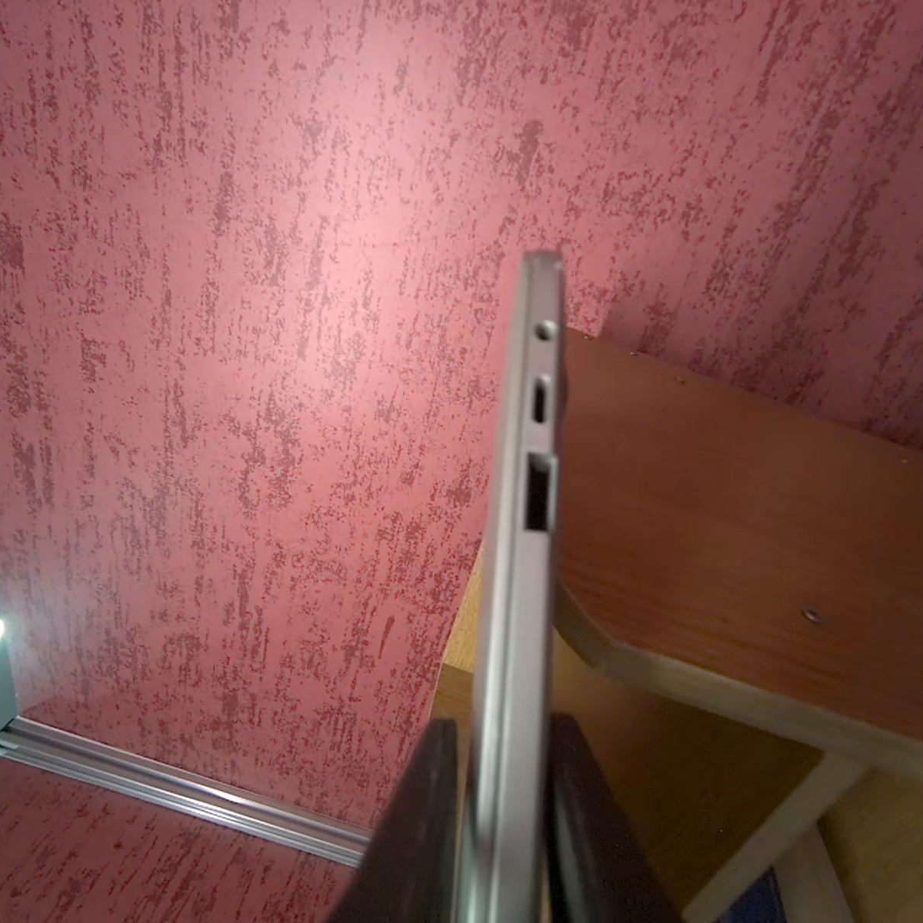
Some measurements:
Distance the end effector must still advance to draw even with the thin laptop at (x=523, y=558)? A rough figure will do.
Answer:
6 mm ahead.
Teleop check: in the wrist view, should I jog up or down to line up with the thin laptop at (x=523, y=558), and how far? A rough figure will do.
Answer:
It's 36 mm up.
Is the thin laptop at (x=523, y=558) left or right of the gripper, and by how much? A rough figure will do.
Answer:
About 4 mm to the right, I think.
